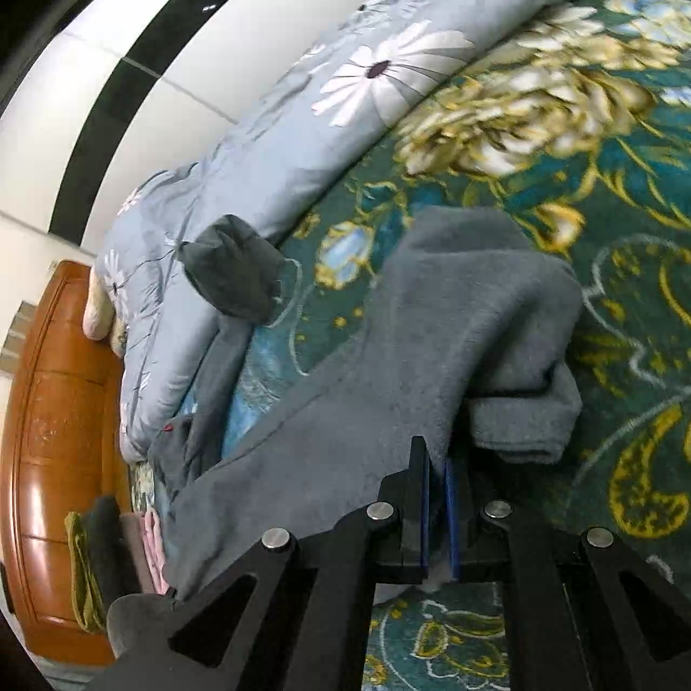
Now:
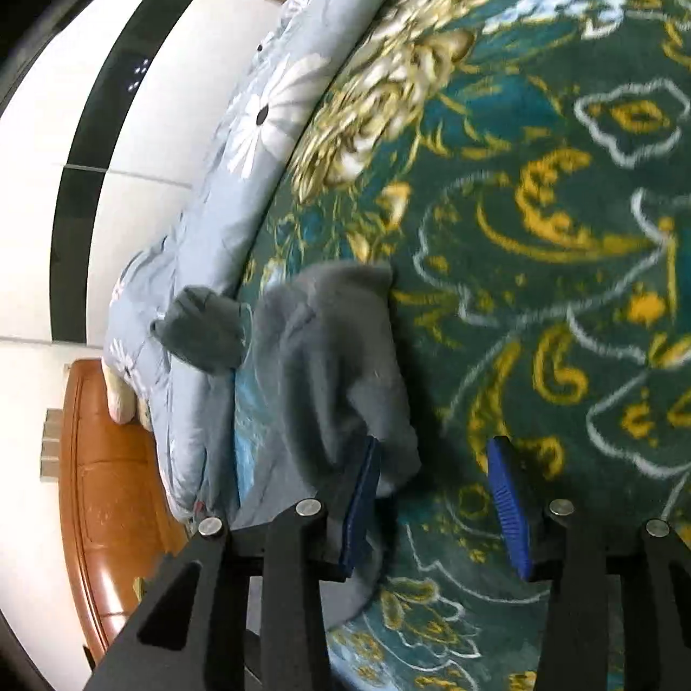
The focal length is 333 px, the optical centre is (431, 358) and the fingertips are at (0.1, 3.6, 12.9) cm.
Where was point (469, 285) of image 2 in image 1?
[644, 341]
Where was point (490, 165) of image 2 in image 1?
[675, 236]
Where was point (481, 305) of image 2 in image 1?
[652, 364]
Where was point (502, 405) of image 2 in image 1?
[650, 460]
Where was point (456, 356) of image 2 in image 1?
[617, 404]
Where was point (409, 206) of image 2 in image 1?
[580, 235]
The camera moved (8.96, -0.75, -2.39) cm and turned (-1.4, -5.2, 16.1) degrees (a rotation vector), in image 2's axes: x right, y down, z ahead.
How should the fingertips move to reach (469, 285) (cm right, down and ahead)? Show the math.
Match in image 1: (644, 341)
Lens distortion: too large to triangulate
Depth by eye ≈ 15.0 cm
Right of the camera = (x − centre x) × depth ÷ focal length = (469 − 431) × 15.0 ÷ 333 = 1.7 cm
Down from the camera = (y − centre y) × depth ÷ focal length = (285 − 358) × 15.0 ÷ 333 = -3.3 cm
From the fingertips = (right, down, depth) − fingertips = (1.7, -3.3, 15.0) − (0.1, 3.6, 12.9) = (1.6, -6.9, 2.1) cm
Between the fingers? no
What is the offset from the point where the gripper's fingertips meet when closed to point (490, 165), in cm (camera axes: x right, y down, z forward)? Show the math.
Match in image 1: (675, 236)
Lens distortion: too large to triangulate
Depth by eye ≈ 14.5 cm
Right of the camera ≈ 3.0 cm
Down from the camera ≈ -9.7 cm
From the fingertips = (right, down, depth) − fingertips = (3.0, -9.7, 14.5) − (0.1, 3.6, 12.9) = (2.9, -13.3, 1.6) cm
Between the fingers? no
